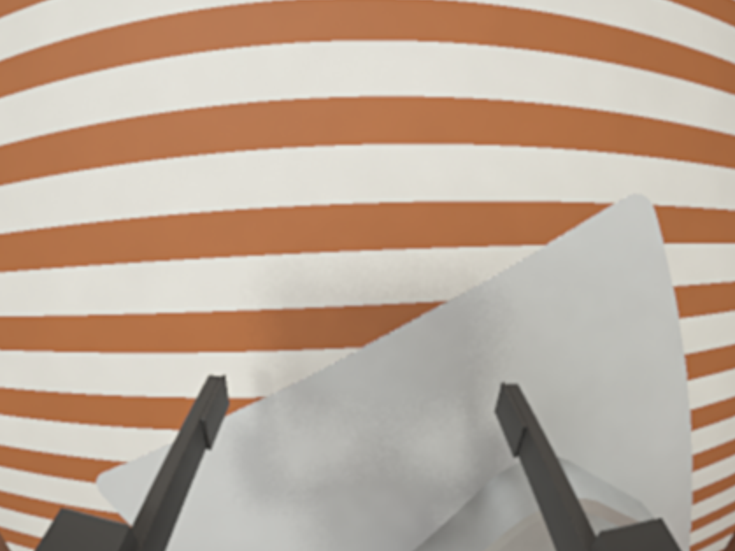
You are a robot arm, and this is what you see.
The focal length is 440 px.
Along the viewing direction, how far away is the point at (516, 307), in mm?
146 mm
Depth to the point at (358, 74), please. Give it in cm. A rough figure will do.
12 cm
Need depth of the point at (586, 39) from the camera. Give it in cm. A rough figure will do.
12 cm
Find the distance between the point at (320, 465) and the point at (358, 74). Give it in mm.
139 mm
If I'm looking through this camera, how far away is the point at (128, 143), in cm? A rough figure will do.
12 cm
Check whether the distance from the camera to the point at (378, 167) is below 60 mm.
No
